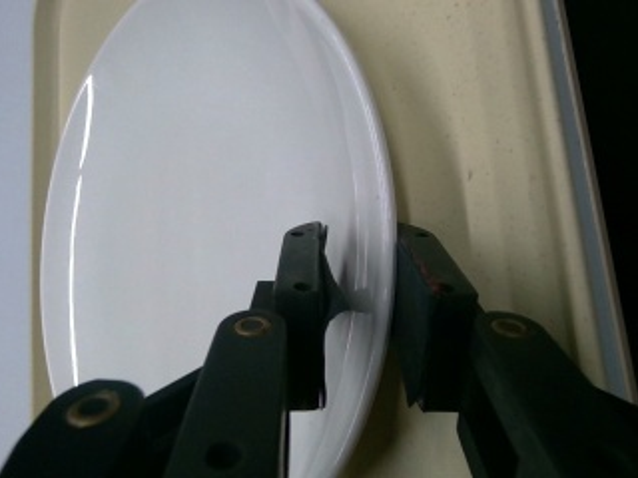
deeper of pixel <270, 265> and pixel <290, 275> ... pixel <270, 265>
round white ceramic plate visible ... yes
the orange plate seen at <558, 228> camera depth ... no orange plate in this image
